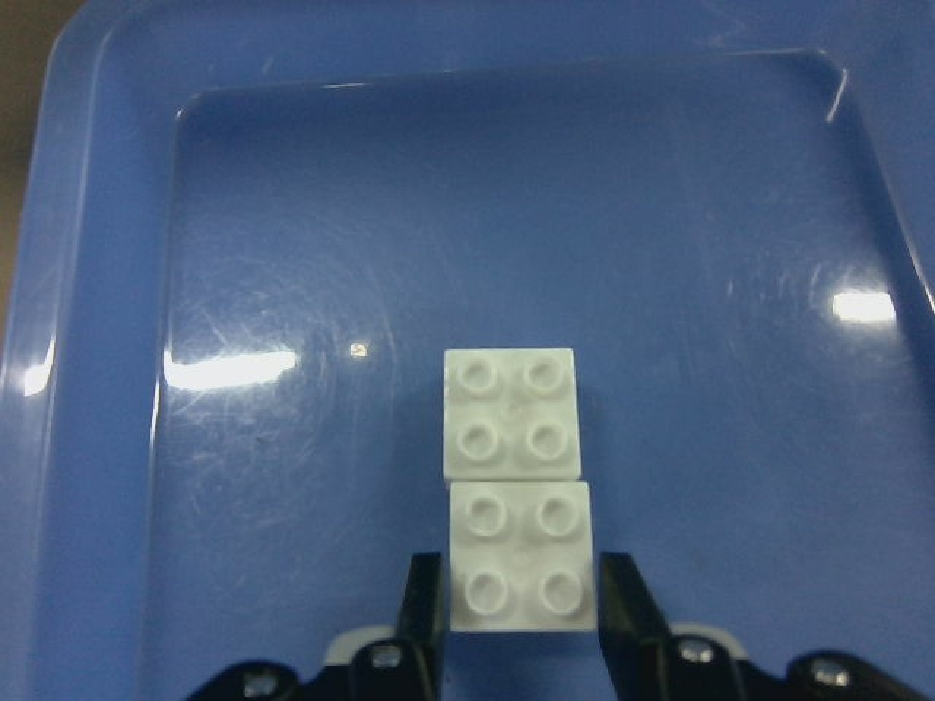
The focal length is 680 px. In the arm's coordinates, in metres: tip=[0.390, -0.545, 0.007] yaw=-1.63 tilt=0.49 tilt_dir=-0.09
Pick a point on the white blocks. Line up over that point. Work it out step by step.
White blocks: at (512, 440)
Where the gripper would land: (522, 599)
Gap right in the picture ≈ -0.002 m
Gap up in the picture ≈ 0.035 m
Picture right, in the arm's axes = (cos(yaw), sin(yaw)) = (cos(-1.63), sin(-1.63)) = (-0.059, -0.998)
Picture up, in the arm's axes = (-sin(yaw), cos(yaw)) = (0.998, -0.059)
Move = gap right * picture right + gap up * picture up = -0.002 * (-0.059, -0.998) + 0.035 * (0.998, -0.059) = (0.035, 0.000) m
Goal = tip + move = (0.390, -0.545) + (0.035, 0.000) = (0.425, -0.545) m
Length of the move = sqrt(0.035^2 + 0.000^2) = 0.035 m
Lined up before the move (within 0.02 m)? 0.035 >= 0.02, so no
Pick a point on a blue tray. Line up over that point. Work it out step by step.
Blue tray: at (294, 586)
Where the gripper would land: (522, 599)
Gap right in the picture ≈ -0.056 m
Gap up in the picture ≈ 0.004 m
Picture right, in the arm's axes = (cos(yaw), sin(yaw)) = (cos(-1.63), sin(-1.63)) = (-0.059, -0.998)
Picture up, in the arm's axes = (-sin(yaw), cos(yaw)) = (0.998, -0.059)
Move = gap right * picture right + gap up * picture up = -0.056 * (-0.059, -0.998) + 0.004 * (0.998, -0.059) = (0.007, 0.056) m
Goal = tip + move = (0.390, -0.545) + (0.007, 0.056) = (0.397, -0.489) m
Length of the move = sqrt(0.007^2 + 0.056^2) = 0.056 m
Lined up before the move (within 0.02 m)? 0.056 >= 0.02, so no
